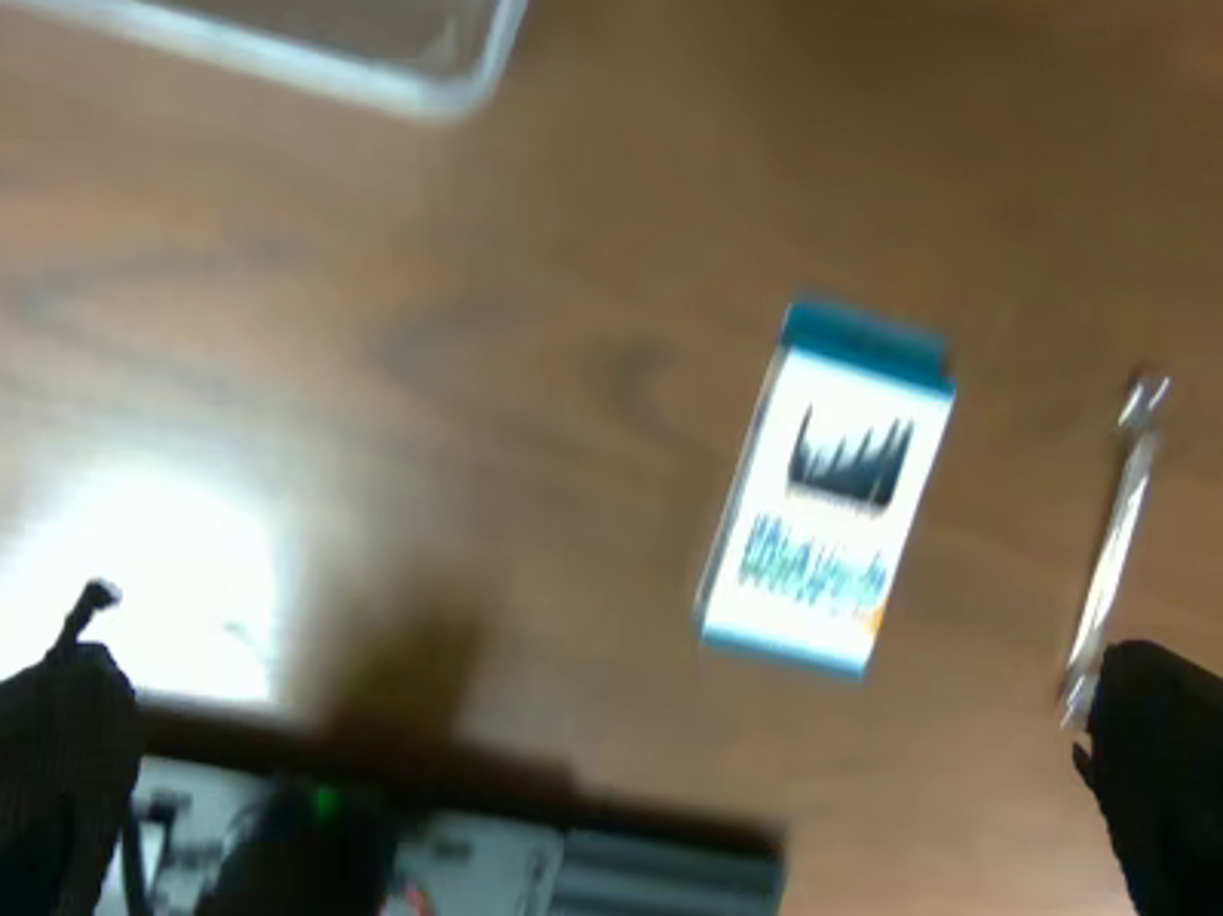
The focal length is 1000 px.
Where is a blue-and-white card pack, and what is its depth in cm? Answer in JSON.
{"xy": [853, 408], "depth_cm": 41.4}
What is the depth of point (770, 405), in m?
0.41
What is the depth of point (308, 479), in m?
0.41
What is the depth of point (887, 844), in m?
0.46
